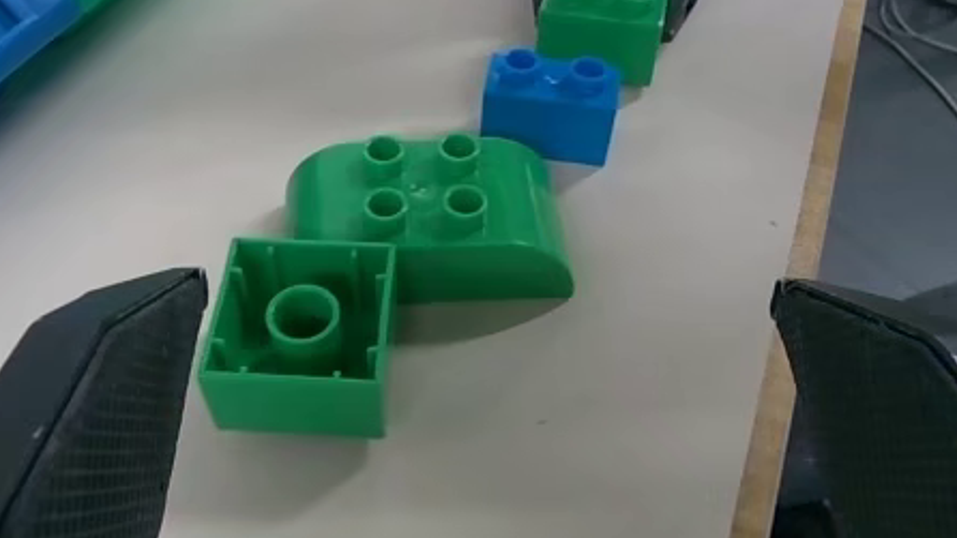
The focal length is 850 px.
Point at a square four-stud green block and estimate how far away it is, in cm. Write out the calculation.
Location: (606, 1)
Endpoints: (543, 3), (661, 23)
Apparent size = sqrt((661 - 543)^2 + (23 - 3)^2) = 120 px
Physical size ≈ 3.1 cm
Distance from the camera = focal length * physical size / apparent size = 850 * 3.1 / 120 = 22.0 cm
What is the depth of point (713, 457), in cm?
16.1
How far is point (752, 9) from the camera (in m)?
0.254
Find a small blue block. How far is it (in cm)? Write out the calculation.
Location: (548, 106)
Endpoints: (483, 95), (615, 115)
Apparent size = sqrt((615 - 483)^2 + (115 - 95)^2) = 134 px
Physical size ≈ 3.1 cm
Distance from the camera = focal length * physical size / apparent size = 850 * 3.1 / 134 = 19.7 cm
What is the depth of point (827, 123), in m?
0.222
